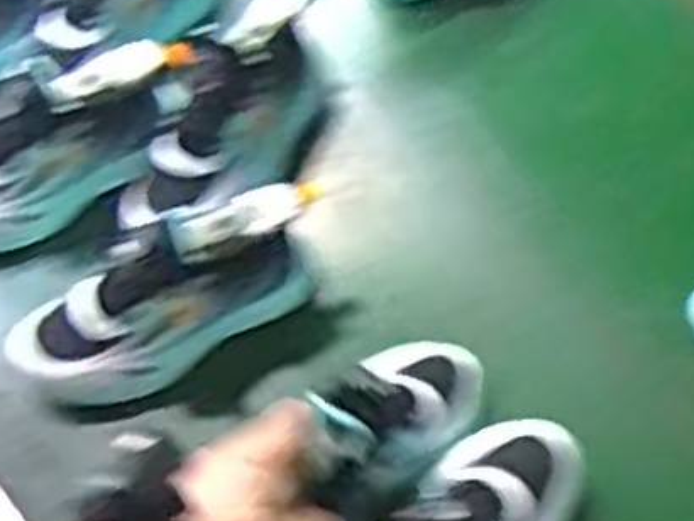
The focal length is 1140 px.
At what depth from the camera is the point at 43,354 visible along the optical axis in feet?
2.782

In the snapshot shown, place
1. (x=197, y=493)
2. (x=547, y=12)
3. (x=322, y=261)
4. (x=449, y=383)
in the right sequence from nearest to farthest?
(x=197, y=493) < (x=449, y=383) < (x=322, y=261) < (x=547, y=12)

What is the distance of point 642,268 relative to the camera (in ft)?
2.887

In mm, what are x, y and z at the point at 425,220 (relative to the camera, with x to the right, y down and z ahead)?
(65, -33, 930)

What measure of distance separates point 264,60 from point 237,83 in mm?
29

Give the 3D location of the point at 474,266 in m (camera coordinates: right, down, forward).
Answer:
(0.102, 0.005, 0.906)

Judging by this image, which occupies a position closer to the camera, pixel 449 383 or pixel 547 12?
pixel 449 383

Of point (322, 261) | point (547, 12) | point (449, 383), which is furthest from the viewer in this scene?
point (547, 12)

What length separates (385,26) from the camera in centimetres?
99.7

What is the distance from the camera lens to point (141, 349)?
0.839 metres

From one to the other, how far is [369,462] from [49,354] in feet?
0.838

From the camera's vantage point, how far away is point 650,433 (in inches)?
31.26

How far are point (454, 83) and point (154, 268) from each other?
32.3 cm

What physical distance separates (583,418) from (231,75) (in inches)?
14.41

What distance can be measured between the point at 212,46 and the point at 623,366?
0.390m

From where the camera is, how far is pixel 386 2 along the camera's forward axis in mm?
998

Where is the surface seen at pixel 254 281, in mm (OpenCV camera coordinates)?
(-65, 15, 841)

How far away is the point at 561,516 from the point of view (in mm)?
743

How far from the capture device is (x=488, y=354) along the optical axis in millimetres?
857

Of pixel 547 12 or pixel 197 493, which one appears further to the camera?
pixel 547 12

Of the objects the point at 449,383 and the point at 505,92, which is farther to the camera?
the point at 505,92

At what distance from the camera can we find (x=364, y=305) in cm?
88.6

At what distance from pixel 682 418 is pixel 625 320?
94mm
